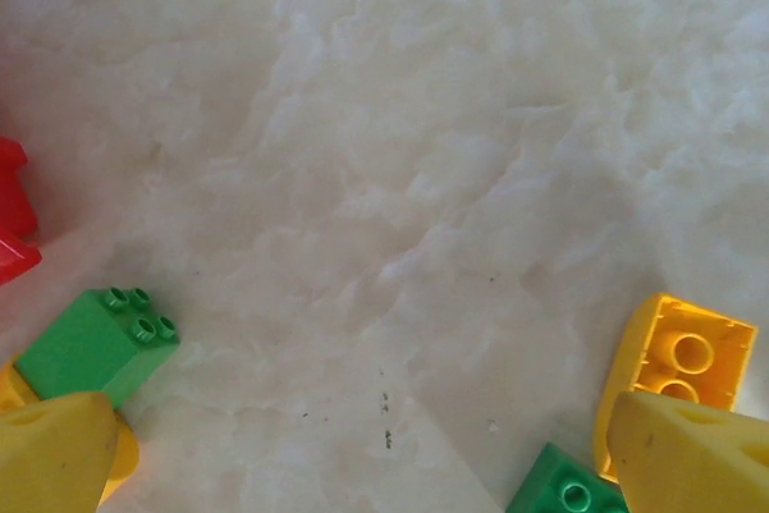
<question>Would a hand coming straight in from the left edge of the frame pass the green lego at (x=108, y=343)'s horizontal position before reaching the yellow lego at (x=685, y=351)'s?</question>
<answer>yes</answer>
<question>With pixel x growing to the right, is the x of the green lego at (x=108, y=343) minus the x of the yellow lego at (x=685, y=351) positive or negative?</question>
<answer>negative</answer>
